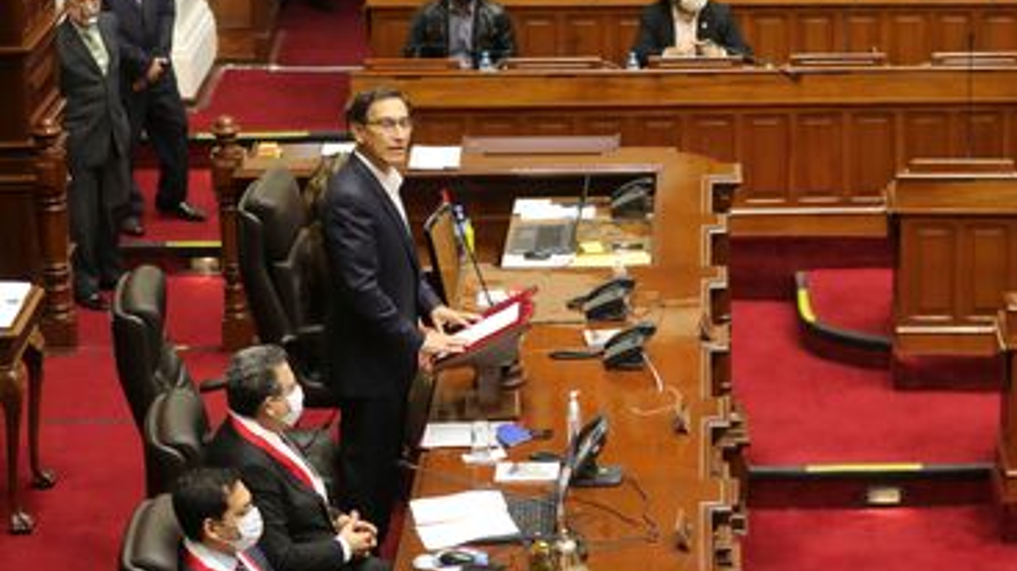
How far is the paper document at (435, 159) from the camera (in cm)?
1128.1
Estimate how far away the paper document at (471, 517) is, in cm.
774.6
